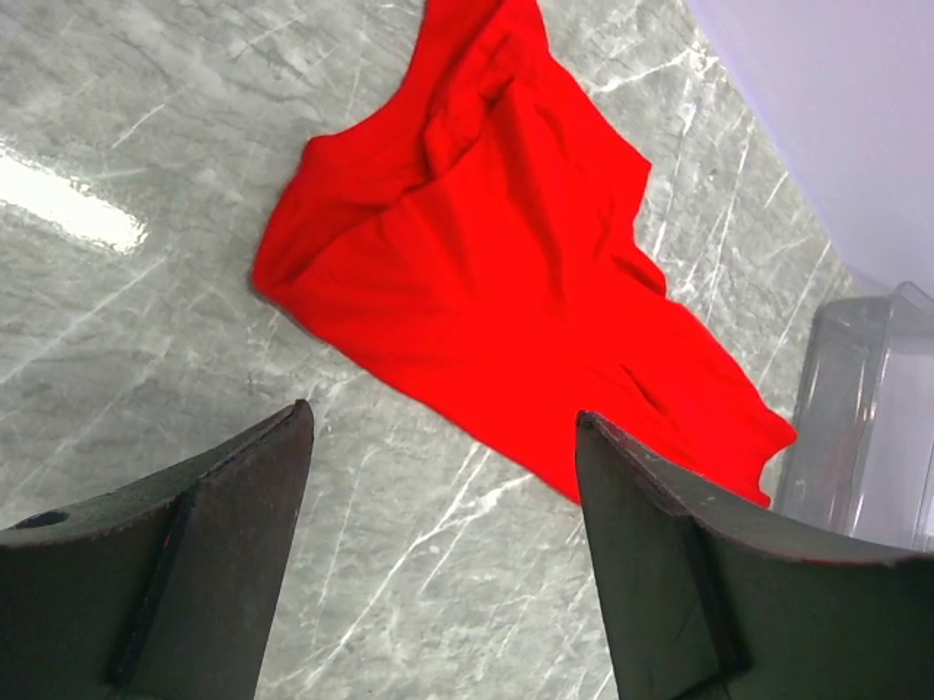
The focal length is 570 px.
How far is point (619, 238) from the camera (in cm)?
42.6
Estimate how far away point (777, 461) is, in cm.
69.6
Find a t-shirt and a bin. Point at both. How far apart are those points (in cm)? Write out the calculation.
T-shirt: pixel (496, 279), depth ≈ 37.3 cm
Bin: pixel (869, 423), depth ≈ 65.2 cm
Gap in the image plane ≈ 46.4 cm
Depth gap = 65.2 − 37.3 = 27.9 cm
Total distance = √(gap in the image plane² + depth gap²) = √(46.4² + 27.9²) = 54.1 cm
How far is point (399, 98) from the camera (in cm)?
32.6
